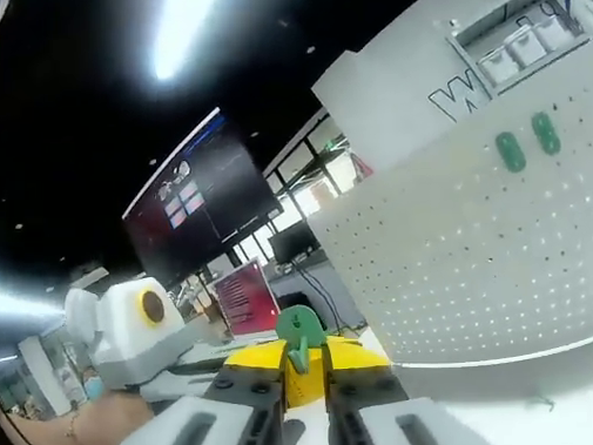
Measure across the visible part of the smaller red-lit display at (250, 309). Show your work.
Actual size ≈ 22.3 cm
Edge pixels: (233, 270), (260, 332)
Size in pixels = √((260 − 233)² + (332 − 270)²) = 68 px
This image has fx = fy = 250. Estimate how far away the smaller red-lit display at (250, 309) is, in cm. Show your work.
Depth = focal length × actual size / size in pixels = 250 × 22.3 / 68 = 82.0 cm
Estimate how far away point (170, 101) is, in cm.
200.2
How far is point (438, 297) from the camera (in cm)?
32.2
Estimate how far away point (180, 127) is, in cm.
245.7
